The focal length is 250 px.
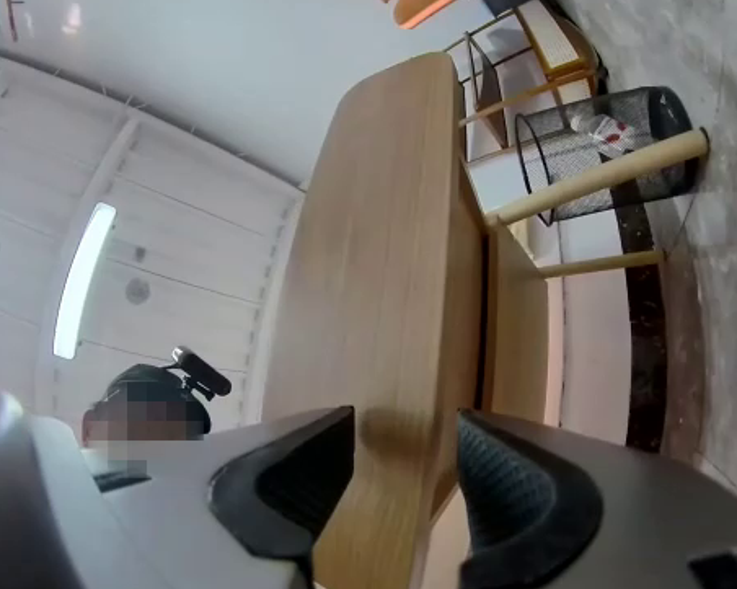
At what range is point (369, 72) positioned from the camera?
4.041 feet

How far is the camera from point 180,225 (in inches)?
79.27

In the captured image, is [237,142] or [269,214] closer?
[237,142]

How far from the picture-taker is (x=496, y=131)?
0.73m

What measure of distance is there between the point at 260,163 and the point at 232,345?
185.8 cm

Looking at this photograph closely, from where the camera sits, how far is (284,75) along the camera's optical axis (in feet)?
4.36

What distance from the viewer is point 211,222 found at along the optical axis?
2.20m

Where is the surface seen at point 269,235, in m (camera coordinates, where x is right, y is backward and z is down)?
(-1.089, -2.595, -0.634)

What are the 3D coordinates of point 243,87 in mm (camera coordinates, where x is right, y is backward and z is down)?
(-992, -1436, -1531)

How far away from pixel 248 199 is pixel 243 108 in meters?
0.97

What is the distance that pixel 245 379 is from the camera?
2349mm

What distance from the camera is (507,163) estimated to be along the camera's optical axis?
2.746 ft

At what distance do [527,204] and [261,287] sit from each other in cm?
261.1

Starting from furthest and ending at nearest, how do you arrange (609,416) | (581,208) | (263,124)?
(263,124), (609,416), (581,208)

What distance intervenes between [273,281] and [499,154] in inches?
86.85

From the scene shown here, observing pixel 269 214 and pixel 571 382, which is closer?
pixel 571 382

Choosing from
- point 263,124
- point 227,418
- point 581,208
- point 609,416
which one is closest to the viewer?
point 581,208

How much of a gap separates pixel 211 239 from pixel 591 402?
287.5 cm

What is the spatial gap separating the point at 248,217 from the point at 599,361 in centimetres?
290.0

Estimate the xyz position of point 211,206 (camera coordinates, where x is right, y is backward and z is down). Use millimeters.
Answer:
(-1586, -2197, -856)

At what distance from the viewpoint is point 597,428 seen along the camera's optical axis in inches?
17.05

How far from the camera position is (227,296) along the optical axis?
2296 millimetres
